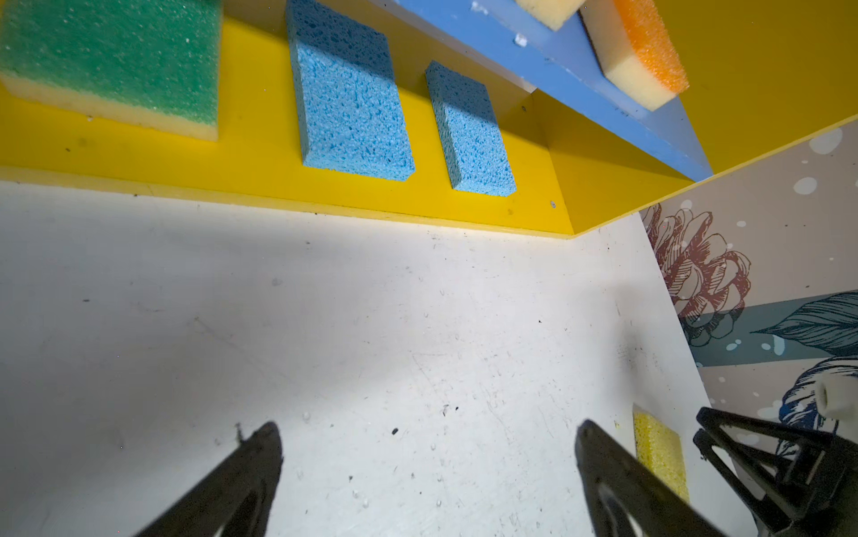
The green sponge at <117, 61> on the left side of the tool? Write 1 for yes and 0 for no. 1
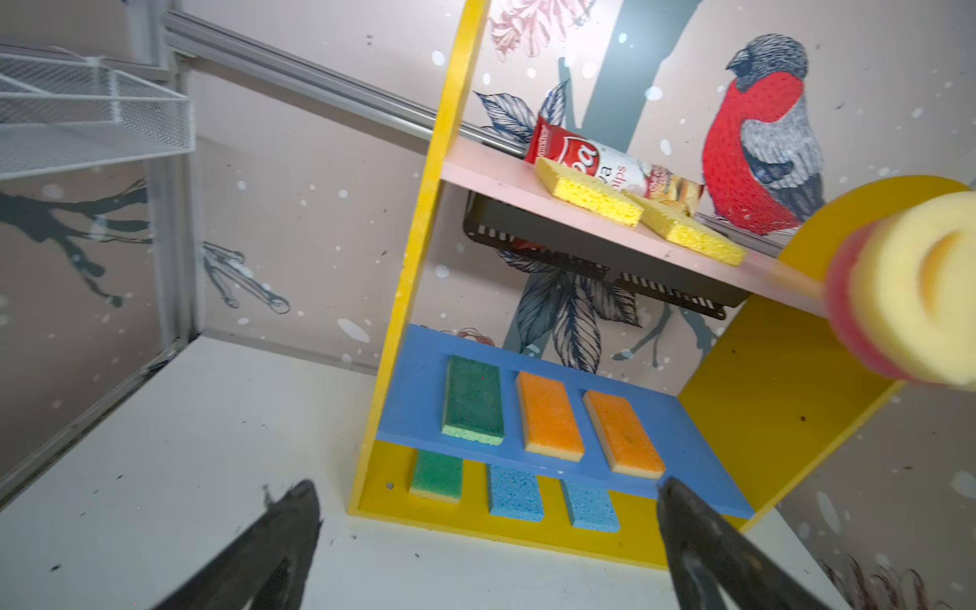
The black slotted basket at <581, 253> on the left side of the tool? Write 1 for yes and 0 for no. 0
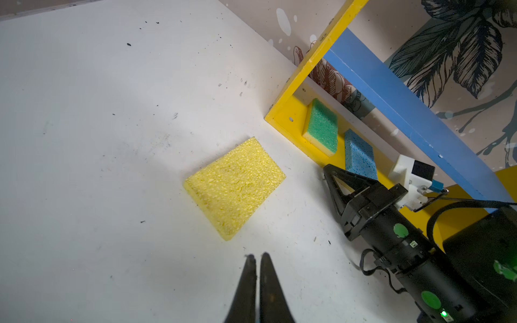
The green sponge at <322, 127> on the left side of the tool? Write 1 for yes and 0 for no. 0
